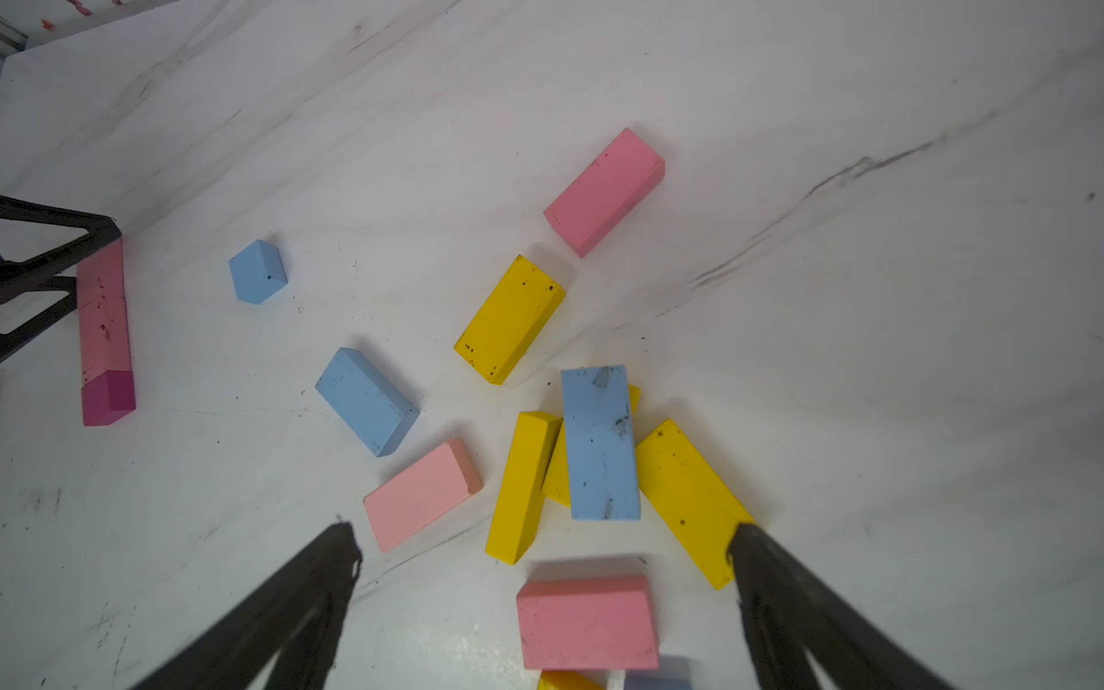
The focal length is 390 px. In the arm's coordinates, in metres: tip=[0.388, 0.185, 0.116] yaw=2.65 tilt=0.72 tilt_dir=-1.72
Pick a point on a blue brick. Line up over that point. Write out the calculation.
Blue brick: pixel (600, 443)
Going straight down, the gripper lands at: (588, 495)
Gap right in the image: about 0.005 m
Gap up in the image: about 0.021 m
Image right, in the arm's axes = (cos(yaw), sin(yaw)) = (cos(2.65), sin(2.65)) = (-0.882, 0.472)
Image up, in the arm's axes = (-sin(yaw), cos(yaw)) = (-0.472, -0.882)
Move = gap right * image right + gap up * image up = 0.005 * (-0.882, 0.472) + 0.021 * (-0.472, -0.882) = (-0.014, -0.016) m
Target = tip + move = (0.388, 0.185) + (-0.014, -0.016) = (0.374, 0.169) m
Distance to move = sqrt((-0.014)^2 + (-0.016)^2) = 0.021 m
Lined up already (within 0.02 m)? 0.021 >= 0.02, so no
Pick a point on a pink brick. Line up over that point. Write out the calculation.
Pink brick: pixel (589, 621)
Going straight down, the gripper lands at: (588, 495)
Gap right in the image: about -0.003 m
Gap up in the image: about -0.053 m
Image right, in the arm's axes = (cos(yaw), sin(yaw)) = (cos(2.65), sin(2.65)) = (-0.882, 0.472)
Image up, in the arm's axes = (-sin(yaw), cos(yaw)) = (-0.472, -0.882)
Move = gap right * image right + gap up * image up = -0.003 * (-0.882, 0.472) + (-0.053) * (-0.472, -0.882) = (0.028, 0.045) m
Target = tip + move = (0.388, 0.185) + (0.028, 0.045) = (0.416, 0.230) m
Distance to move = sqrt(0.028^2 + 0.045^2) = 0.053 m
Lined up already (within 0.02 m)? 0.053 >= 0.02, so no
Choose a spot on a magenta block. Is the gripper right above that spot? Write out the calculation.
Magenta block: pixel (107, 397)
Going straight down, the gripper lands at: (588, 495)
Gap right in the image: about -0.355 m
Gap up in the image: about 0.039 m
Image right, in the arm's axes = (cos(yaw), sin(yaw)) = (cos(2.65), sin(2.65)) = (-0.882, 0.472)
Image up, in the arm's axes = (-sin(yaw), cos(yaw)) = (-0.472, -0.882)
Move = gap right * image right + gap up * image up = -0.355 * (-0.882, 0.472) + 0.039 * (-0.472, -0.882) = (0.295, -0.202) m
Target = tip + move = (0.388, 0.185) + (0.295, -0.202) = (0.683, -0.017) m
Distance to move = sqrt(0.295^2 + (-0.202)^2) = 0.358 m
Lined up (within 0.02 m)? 0.358 >= 0.02, so no
